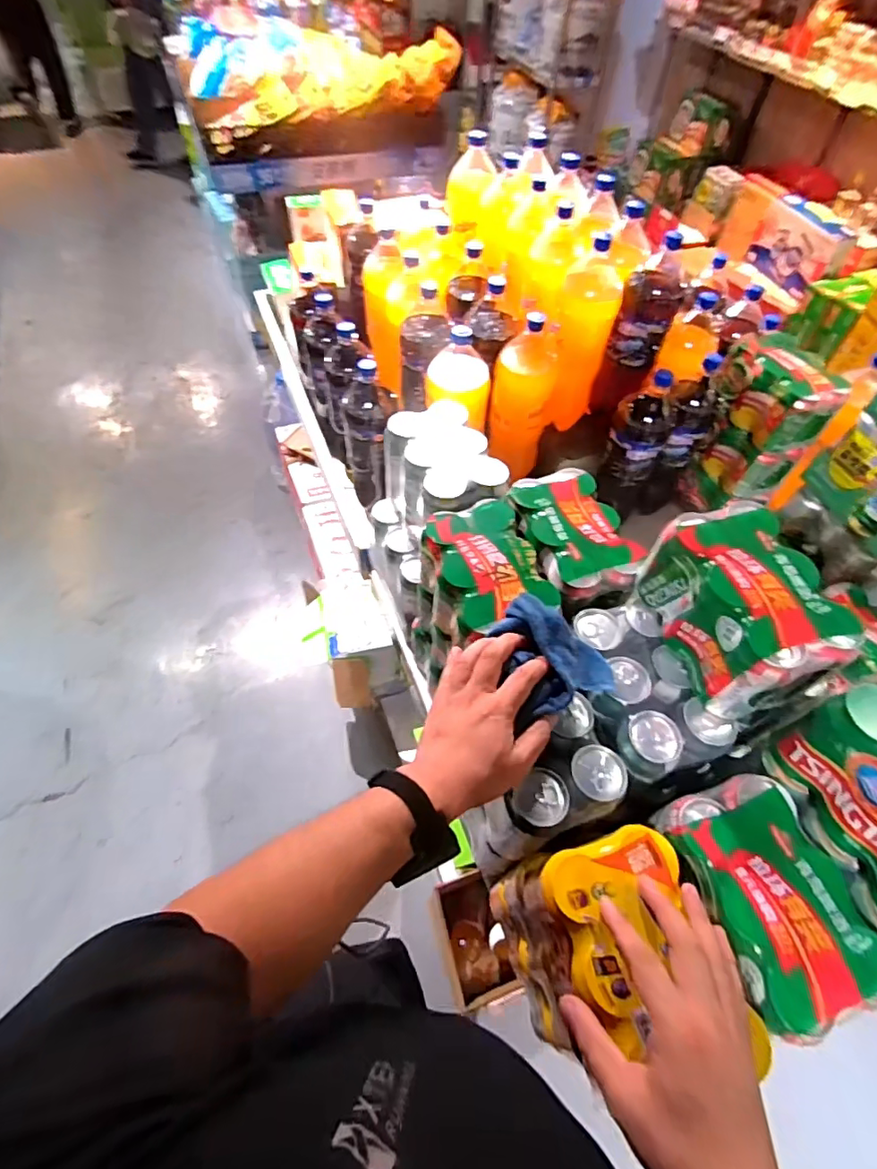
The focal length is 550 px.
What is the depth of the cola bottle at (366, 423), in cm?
110.4
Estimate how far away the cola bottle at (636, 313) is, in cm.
101.4
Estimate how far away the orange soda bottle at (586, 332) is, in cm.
99.6
